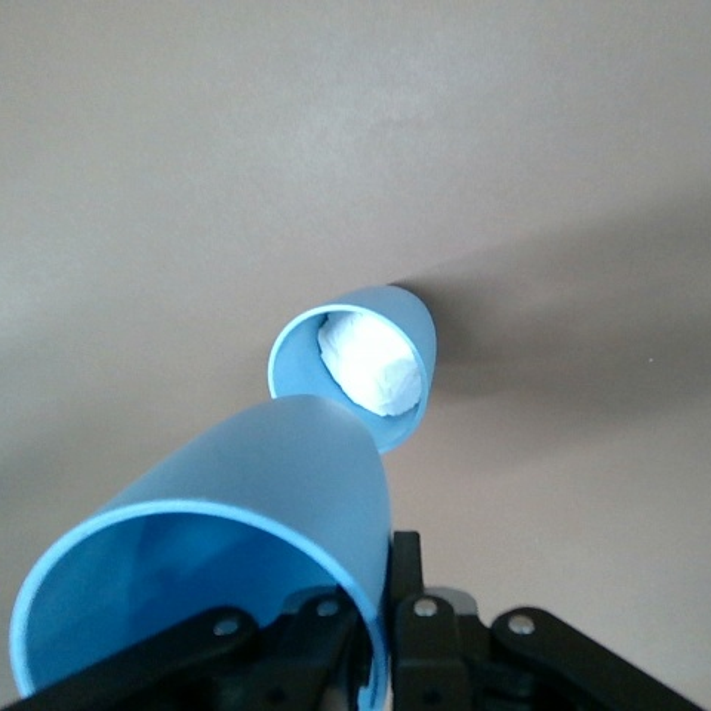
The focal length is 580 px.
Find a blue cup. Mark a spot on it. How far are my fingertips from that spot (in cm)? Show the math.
Where the fingertips would meet: at (391, 566), depth ≈ 16.4 cm
Blue cup: at (268, 510), depth ≈ 11.7 cm
Forward = object depth - fingertip depth = 11.7 - 16.4 = -4.7 cm
Right of the fingertips ≈ -2.2 cm
Down from the fingertips ≈ -2.9 cm
Straight-line distance = √(forward² + right² + down²) = √((-4.7)² + (-2.2)² + (-2.9)²) = 5.9 cm
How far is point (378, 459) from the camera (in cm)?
18.3
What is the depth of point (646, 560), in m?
0.399
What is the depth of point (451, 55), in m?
0.318
